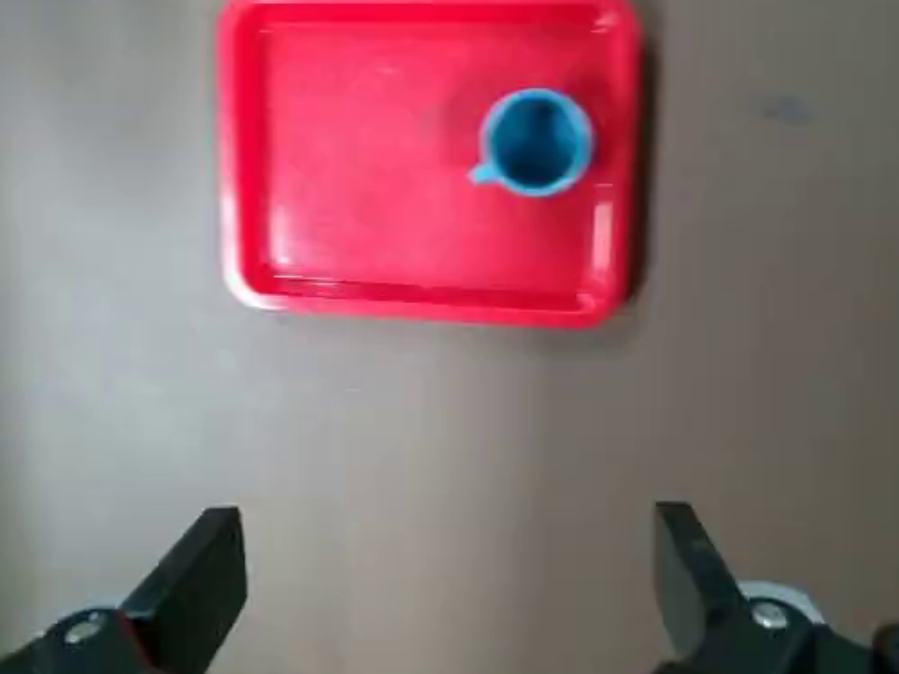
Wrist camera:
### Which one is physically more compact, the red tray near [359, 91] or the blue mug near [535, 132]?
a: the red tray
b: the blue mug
b

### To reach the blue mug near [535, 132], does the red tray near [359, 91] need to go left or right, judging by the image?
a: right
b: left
a

